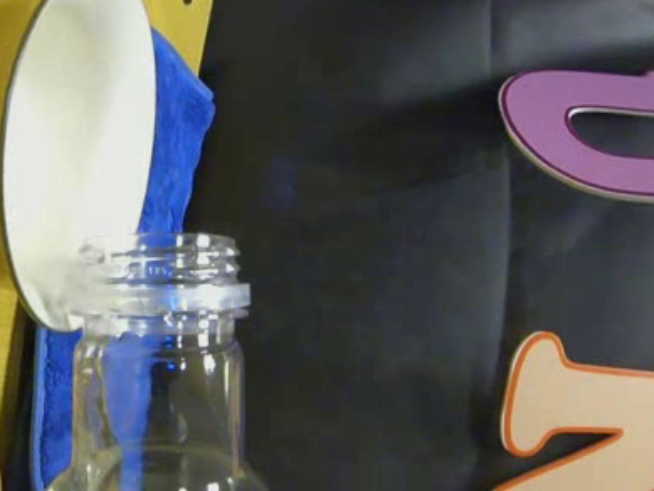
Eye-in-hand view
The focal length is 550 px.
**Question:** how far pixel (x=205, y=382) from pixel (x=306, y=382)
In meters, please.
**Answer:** approximately 0.393 m

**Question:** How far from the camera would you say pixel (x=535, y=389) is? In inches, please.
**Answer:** approximately 18.6 in

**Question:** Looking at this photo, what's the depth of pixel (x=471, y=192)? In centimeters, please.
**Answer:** approximately 53.8 cm

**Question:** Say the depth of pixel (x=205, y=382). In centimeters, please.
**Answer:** approximately 10.3 cm

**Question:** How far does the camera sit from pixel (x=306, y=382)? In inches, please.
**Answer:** approximately 18.9 in

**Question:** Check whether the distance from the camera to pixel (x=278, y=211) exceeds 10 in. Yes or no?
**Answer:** yes

